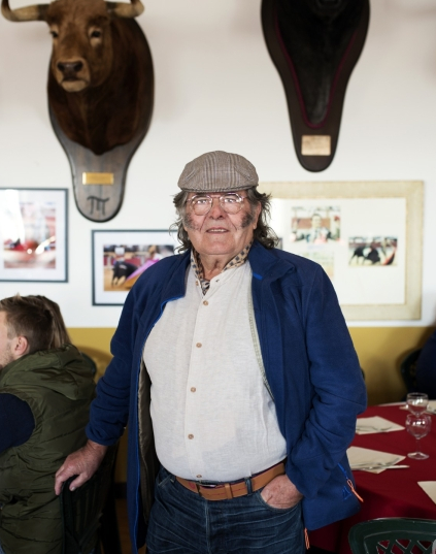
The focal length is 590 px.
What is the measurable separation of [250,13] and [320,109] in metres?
0.72

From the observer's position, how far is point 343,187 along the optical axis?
3669 millimetres

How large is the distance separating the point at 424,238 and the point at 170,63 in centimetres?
192

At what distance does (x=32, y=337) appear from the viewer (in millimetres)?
2051

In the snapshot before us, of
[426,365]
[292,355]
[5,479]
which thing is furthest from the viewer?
[426,365]

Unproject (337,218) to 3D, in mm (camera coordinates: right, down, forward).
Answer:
(748, -368, 3684)

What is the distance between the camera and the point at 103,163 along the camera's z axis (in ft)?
12.0

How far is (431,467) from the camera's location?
2.07m

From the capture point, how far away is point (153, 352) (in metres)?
1.65

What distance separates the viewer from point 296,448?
152 cm

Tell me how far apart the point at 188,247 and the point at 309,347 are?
0.54m

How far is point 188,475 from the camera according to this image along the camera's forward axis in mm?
1576

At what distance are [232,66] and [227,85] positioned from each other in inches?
4.6

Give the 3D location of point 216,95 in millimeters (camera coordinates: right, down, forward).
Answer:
(-6, -1121, 3638)

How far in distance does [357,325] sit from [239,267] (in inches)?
88.0

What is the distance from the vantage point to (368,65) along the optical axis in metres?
3.62

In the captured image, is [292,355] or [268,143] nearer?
[292,355]

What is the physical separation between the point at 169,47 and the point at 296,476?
114 inches

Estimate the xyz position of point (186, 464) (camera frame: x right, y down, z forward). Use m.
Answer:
(-0.09, 0.50, 1.57)

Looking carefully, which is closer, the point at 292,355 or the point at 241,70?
the point at 292,355

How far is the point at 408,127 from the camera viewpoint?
12.0ft

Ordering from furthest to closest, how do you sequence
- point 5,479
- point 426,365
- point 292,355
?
point 426,365 → point 5,479 → point 292,355

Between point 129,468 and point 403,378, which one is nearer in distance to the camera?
point 129,468
